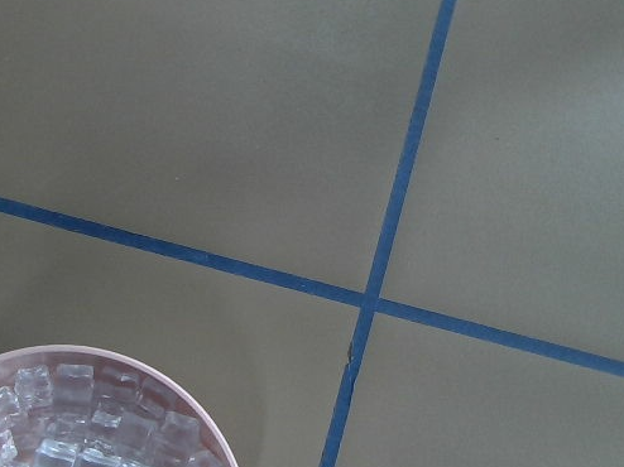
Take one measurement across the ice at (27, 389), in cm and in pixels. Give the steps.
Real size: about 2.2 cm
Endpoints: (15, 392), (52, 385)
Apparent size = sqrt((52 - 15)^2 + (392 - 385)^2) = 38 px
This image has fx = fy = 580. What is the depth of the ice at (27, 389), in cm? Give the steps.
Depth = focal length * real size / apparent size = 580 * 2.2 / 38 = 33.6 cm
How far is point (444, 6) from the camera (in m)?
0.42
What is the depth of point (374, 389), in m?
0.41
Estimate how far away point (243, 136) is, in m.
0.41
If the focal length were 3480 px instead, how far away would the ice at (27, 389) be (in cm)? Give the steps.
Depth = focal length * real size / apparent size = 3480 * 2.2 / 38 = 201.5 cm
